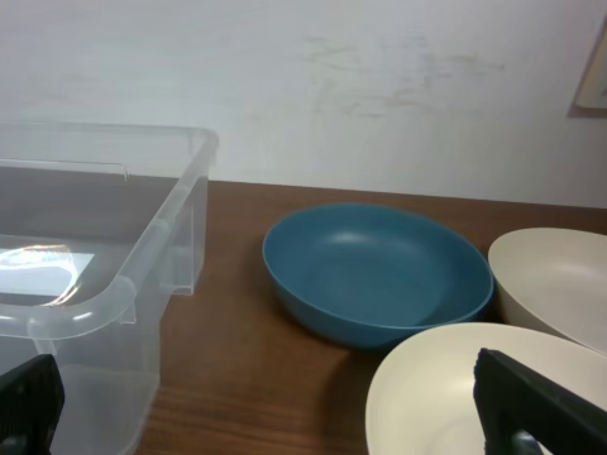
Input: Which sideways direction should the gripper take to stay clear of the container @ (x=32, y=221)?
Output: Right.
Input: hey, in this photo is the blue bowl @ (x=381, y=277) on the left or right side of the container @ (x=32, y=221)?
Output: Right.
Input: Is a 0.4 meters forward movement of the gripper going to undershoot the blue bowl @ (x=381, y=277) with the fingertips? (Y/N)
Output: N.
